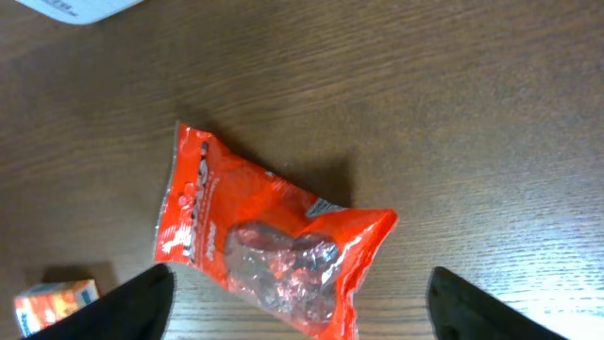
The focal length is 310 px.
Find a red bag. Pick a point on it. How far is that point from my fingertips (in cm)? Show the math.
Where the fingertips would meet: pixel (298, 282), depth ≈ 9.5 cm
Red bag: pixel (284, 246), depth ≈ 17.5 cm
Ahead = object depth − fingertip depth = 17.5 − 9.5 = 8.0 cm
Right of the fingertips ≈ -0.8 cm
Down from the fingertips ≈ 0.9 cm
Total distance = √(ahead² + right² + down²) = √(8.0² + (-0.8)² + 0.9²) = 8.1 cm
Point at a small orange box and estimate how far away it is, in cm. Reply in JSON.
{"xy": [49, 301], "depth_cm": 26.3}
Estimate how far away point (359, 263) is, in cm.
17.3
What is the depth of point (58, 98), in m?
0.258
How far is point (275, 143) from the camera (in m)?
0.217
